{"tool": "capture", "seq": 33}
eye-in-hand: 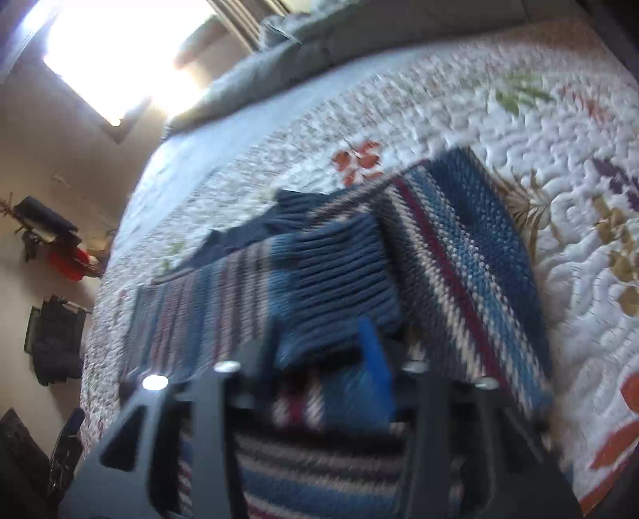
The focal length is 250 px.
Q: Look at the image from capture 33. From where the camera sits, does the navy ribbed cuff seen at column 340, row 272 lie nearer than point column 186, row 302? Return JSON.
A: {"result": true}
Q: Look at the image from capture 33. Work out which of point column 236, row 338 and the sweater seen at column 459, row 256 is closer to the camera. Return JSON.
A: {"result": "sweater seen at column 459, row 256"}
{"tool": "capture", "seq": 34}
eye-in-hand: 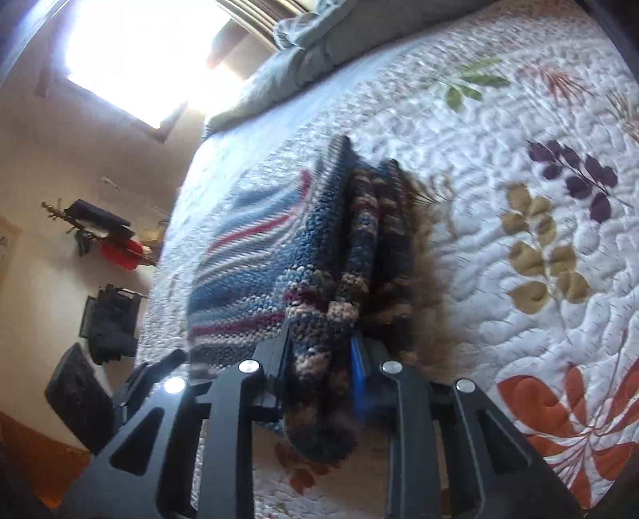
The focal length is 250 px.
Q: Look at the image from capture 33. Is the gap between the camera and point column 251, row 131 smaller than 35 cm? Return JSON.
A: {"result": false}
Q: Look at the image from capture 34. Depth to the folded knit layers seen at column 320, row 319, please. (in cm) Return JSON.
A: {"result_cm": 10}
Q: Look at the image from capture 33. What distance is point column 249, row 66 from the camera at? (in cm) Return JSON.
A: {"result_cm": 57}
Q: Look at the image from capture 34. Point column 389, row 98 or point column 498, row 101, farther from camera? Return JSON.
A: {"result": "point column 389, row 98"}
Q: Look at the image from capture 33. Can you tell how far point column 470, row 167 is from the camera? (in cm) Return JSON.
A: {"result_cm": 13}
